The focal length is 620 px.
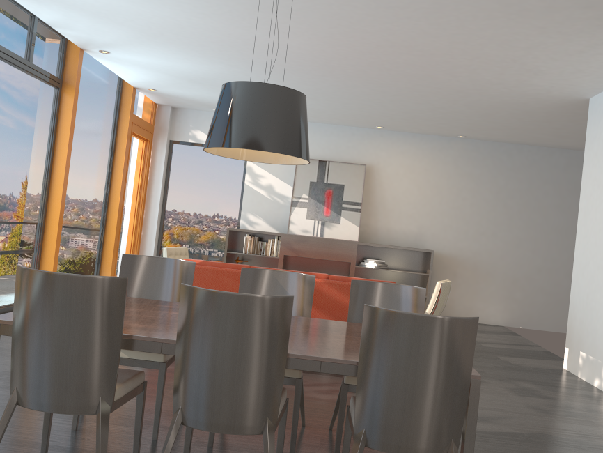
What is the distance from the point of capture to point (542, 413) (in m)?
4.91

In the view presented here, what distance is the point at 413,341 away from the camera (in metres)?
2.42

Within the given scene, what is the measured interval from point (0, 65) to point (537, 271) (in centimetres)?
860

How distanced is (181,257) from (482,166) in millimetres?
5407

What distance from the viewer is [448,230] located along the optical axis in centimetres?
1061

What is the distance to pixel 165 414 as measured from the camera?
12.9 feet

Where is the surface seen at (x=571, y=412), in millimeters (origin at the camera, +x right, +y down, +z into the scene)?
(2213, 1528, 5025)

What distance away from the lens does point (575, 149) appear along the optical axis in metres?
10.4

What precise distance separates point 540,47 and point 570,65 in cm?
62

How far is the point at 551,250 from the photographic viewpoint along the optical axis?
10503mm

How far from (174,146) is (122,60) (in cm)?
312

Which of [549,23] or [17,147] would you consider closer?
[549,23]

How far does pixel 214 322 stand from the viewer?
247 cm

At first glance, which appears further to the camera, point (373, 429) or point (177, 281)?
point (177, 281)

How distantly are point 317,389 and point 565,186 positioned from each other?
7.39 metres

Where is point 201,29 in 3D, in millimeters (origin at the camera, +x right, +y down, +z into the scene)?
(-1008, -1988, 6239)

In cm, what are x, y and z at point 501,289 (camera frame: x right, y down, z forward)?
(345, 108, 1055)

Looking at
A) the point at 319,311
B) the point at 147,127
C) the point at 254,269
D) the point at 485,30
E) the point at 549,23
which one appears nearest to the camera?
the point at 254,269

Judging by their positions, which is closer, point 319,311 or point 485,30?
point 485,30

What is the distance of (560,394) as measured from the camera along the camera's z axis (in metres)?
5.65

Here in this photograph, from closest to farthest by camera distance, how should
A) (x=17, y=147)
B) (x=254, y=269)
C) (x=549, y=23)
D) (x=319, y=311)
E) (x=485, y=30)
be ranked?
(x=254, y=269), (x=549, y=23), (x=485, y=30), (x=319, y=311), (x=17, y=147)

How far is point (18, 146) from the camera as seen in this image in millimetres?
6781

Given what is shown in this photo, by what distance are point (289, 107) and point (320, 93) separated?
549cm
